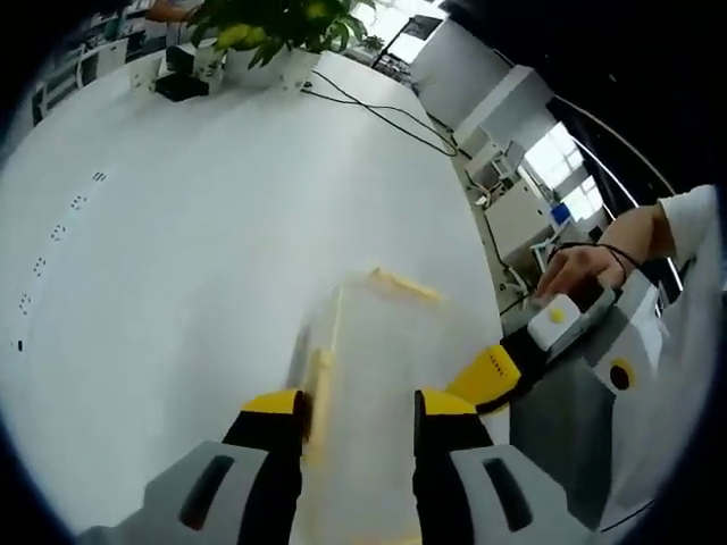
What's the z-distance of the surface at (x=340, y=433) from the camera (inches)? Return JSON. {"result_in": 6.4}
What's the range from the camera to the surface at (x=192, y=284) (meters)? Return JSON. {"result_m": 0.162}
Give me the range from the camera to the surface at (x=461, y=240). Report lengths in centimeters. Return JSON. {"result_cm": 39.3}
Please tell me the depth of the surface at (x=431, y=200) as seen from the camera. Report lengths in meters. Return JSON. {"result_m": 0.407}
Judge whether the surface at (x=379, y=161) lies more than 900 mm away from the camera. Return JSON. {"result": false}
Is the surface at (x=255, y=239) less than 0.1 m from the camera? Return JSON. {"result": false}
